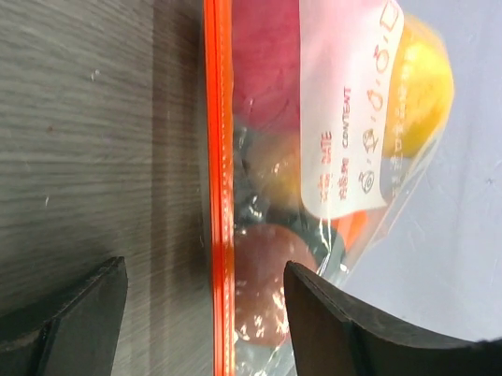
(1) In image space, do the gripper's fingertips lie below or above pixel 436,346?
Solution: The gripper's fingertips appear above pixel 436,346 in the camera image.
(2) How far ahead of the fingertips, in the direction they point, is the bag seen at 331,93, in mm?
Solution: Close to 53 mm.
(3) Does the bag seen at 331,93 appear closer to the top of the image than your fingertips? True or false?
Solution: True.
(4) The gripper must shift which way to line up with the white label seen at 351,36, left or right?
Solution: Right, no doubt.
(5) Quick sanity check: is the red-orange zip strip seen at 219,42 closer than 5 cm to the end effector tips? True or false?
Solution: False.
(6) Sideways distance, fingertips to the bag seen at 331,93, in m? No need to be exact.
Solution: Close to 0.05 m to the right.
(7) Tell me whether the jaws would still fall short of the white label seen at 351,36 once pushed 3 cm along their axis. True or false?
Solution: True.
